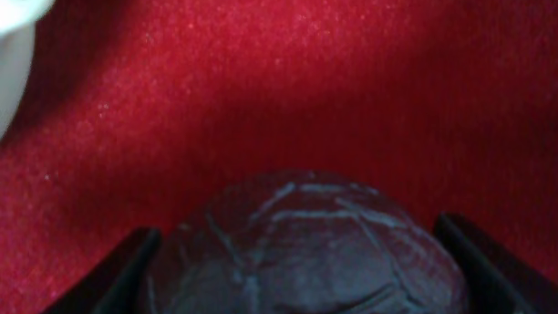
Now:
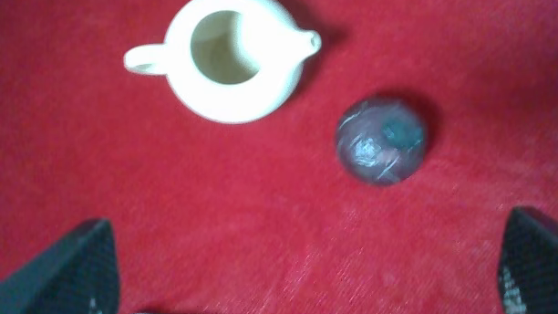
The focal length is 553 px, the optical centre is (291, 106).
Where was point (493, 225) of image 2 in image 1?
out of view
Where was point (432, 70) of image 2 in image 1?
[453, 47]
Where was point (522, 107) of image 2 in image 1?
out of view
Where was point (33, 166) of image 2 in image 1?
out of view
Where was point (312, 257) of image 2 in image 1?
out of view
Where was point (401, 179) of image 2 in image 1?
out of view
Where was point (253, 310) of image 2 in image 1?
out of view
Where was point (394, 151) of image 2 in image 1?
out of view
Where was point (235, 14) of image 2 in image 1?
out of view
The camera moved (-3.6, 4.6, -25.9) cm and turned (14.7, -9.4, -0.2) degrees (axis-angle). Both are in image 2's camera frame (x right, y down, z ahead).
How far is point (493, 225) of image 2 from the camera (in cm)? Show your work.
Match in image 1: out of view, so can't triangulate
Depth ≈ 38.1 cm
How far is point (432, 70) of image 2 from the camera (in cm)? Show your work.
Match in image 1: (453, 47)
Lens distortion: small
Without the rotation = (453, 47) rotated by (-14.7, 9.4, 0.2) degrees = (559, 192)
Shift in x = 559 − 432 = 127 px
Pixels from centre = 559 − 291 = 268 px
Depth = (focal length × move right − pixels from centre × move ahead) ÷ shift = (553 × (-3.6) − 268 × (-25.9)) ÷ 127 = (-1990.8 − (-6941.2)) ÷ 127 = 4950.4 ÷ 127 = 39.0 cm
